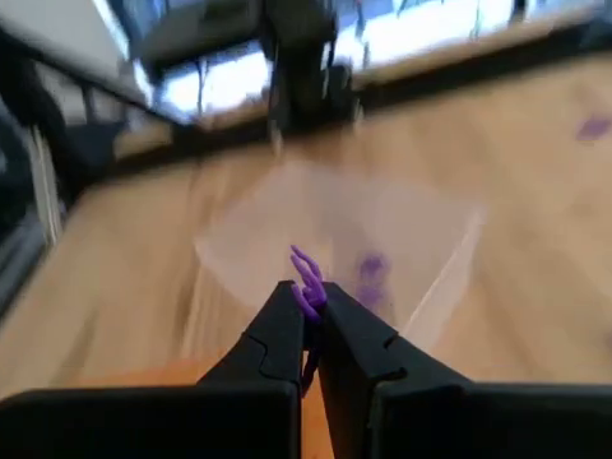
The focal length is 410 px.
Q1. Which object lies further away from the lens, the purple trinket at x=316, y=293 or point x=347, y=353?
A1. the purple trinket at x=316, y=293

